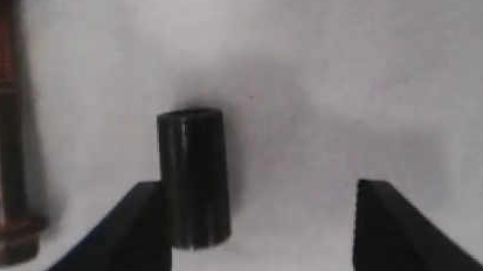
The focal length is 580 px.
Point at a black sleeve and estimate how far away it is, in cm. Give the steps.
Position in the image: (193, 178)
Edge pixels: (159, 181), (227, 176)
Size in the image = √((227 - 159)² + (181 - 176)²) = 68 px
Actual size ≈ 1.7 cm
Depth = focal length · actual size / size in the image = 580 · 1.7 / 68 = 14.5 cm
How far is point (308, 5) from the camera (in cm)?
14.9
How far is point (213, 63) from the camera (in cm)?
15.2
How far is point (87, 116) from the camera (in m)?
0.154
